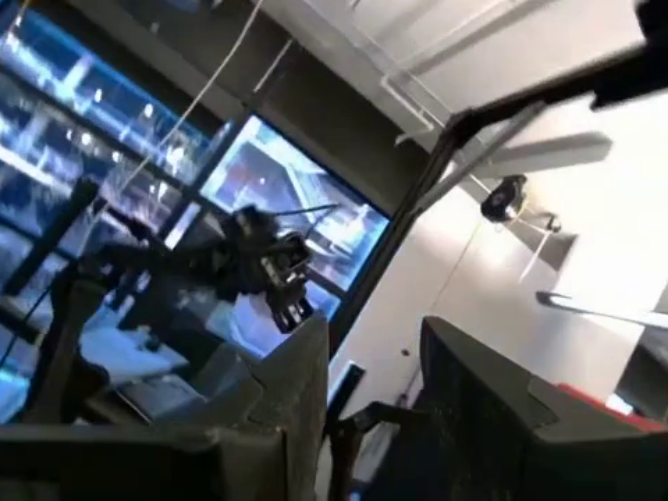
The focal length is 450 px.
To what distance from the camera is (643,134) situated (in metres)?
2.418

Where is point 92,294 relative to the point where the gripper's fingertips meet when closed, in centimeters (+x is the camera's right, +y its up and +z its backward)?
(-42.6, -5.5, -66.0)

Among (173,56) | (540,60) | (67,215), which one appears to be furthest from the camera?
(173,56)

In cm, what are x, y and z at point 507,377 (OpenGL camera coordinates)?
(2.8, -2.1, -7.2)

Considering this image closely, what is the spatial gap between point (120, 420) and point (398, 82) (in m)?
2.715

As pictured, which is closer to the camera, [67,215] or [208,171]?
[67,215]

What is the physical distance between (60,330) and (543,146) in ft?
10.118

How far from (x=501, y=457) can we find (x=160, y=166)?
11.124 ft

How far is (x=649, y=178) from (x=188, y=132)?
2982 mm

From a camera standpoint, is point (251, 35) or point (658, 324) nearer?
point (658, 324)

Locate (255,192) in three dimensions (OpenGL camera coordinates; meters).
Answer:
(-0.602, 0.440, -3.441)

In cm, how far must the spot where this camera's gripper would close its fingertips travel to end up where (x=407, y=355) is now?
339.2

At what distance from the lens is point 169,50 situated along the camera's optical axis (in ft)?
9.659

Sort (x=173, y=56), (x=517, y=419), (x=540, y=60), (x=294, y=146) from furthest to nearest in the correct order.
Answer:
1. (x=294, y=146)
2. (x=173, y=56)
3. (x=540, y=60)
4. (x=517, y=419)

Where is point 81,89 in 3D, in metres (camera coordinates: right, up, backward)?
(-1.655, 1.052, -2.923)

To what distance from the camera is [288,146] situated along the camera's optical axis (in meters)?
3.467

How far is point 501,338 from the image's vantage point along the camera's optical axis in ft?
11.581

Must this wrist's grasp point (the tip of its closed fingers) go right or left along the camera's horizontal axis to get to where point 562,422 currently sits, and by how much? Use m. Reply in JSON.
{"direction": "right", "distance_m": 0.021}

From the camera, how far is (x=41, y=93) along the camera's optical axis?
2853 millimetres

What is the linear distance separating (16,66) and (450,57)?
2.677 metres

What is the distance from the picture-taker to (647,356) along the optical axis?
4726 millimetres

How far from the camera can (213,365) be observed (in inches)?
90.80

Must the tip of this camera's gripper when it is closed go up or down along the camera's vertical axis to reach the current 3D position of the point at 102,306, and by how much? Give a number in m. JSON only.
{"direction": "down", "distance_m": 0.082}

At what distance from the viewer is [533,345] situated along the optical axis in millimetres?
3252

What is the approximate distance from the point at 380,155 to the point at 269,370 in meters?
3.619

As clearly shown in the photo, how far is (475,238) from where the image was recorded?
349.0 cm

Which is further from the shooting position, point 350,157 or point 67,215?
point 350,157
